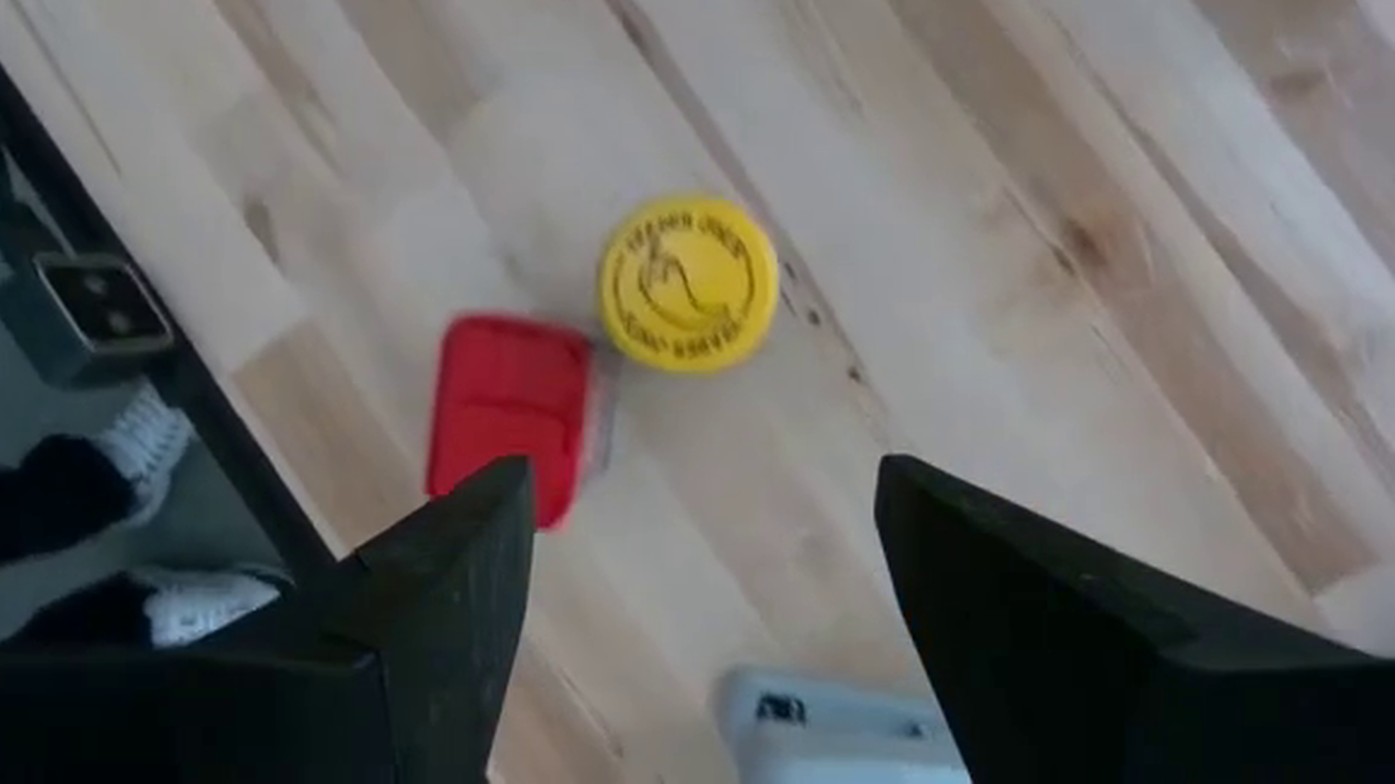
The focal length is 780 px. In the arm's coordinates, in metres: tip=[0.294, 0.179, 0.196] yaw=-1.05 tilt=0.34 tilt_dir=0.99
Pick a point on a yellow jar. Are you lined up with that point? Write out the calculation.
Yellow jar: at (691, 281)
Spot straight below the gripper: (746, 370)
Error right in the picture ≈ -0.012 m
Error up in the picture ≈ 0.033 m
Picture right, in the arm's axes = (cos(yaw), sin(yaw)) = (cos(-1.05), sin(-1.05)) = (0.498, -0.867)
Picture up, in the arm's axes = (-sin(yaw), cos(yaw)) = (0.867, 0.498)
Move = error right × picture right + error up × picture up = -0.012 × (0.498, -0.867) + 0.033 × (0.867, 0.498) = (0.023, 0.027) m
Target = tip + move = (0.294, 0.179) + (0.023, 0.027) = (0.317, 0.206) m
Length of the move = √(0.023² + 0.027²) = 0.035 m
Lined up (within 0.02 m)? 0.035 ≥ 0.02, so no
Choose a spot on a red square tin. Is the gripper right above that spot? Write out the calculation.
Red square tin: at (508, 418)
Spot straight below the gripper: (746, 370)
Error right in the picture ≈ -0.071 m
Error up in the picture ≈ -0.009 m
Picture right, in the arm's axes = (cos(yaw), sin(yaw)) = (cos(-1.05), sin(-1.05)) = (0.498, -0.867)
Picture up, in the arm's axes = (-sin(yaw), cos(yaw)) = (0.867, 0.498)
Move = error right × picture right + error up × picture up = -0.071 × (0.498, -0.867) + (-0.009) × (0.867, 0.498) = (-0.043, 0.057) m
Target = tip + move = (0.294, 0.179) + (-0.043, 0.057) = (0.251, 0.236) m
Length of the move = √((-0.043)² + 0.057²) = 0.071 m
Lined up (within 0.02 m)? 0.071 ≥ 0.02, so no
